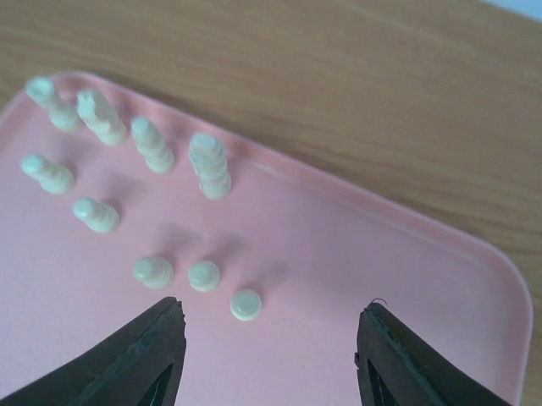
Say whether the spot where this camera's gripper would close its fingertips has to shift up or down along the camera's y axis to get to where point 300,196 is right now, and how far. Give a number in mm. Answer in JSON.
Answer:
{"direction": "up", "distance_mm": 37}

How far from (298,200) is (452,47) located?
0.540ft

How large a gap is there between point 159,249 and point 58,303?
5.5 centimetres

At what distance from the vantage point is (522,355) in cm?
16.5

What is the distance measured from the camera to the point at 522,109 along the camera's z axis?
0.224 metres

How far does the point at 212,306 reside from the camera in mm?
171

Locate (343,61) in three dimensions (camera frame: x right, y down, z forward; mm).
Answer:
(49, -96, 225)

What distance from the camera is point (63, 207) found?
7.12 inches

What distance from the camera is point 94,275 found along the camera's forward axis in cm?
17.2

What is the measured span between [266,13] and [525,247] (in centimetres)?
22.6

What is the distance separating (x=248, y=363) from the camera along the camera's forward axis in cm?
16.5

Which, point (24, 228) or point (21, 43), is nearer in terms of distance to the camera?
point (24, 228)

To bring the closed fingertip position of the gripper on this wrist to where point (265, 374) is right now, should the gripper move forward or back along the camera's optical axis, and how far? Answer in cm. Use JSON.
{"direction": "forward", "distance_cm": 6.8}

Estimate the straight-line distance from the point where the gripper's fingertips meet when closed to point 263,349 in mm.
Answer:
83

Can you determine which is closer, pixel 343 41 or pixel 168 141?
pixel 168 141

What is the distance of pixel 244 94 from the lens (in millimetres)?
213

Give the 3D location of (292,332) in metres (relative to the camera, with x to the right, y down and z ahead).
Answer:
(0.011, 0.067, 0.170)

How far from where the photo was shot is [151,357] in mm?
72

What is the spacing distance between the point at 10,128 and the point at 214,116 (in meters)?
0.115

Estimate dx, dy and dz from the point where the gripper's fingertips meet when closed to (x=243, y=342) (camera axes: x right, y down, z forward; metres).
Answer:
(-0.015, 0.037, 0.072)

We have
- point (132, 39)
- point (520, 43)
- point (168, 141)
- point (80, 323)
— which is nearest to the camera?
point (80, 323)

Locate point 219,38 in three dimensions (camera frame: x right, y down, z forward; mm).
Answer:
(-35, -112, 224)

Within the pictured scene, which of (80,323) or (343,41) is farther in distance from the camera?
(343,41)

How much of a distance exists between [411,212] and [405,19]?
0.152 metres

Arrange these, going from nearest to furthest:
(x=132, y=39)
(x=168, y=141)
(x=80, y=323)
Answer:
(x=80, y=323)
(x=168, y=141)
(x=132, y=39)

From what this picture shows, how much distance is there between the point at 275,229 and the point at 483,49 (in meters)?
0.203

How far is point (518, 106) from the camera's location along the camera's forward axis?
224 mm
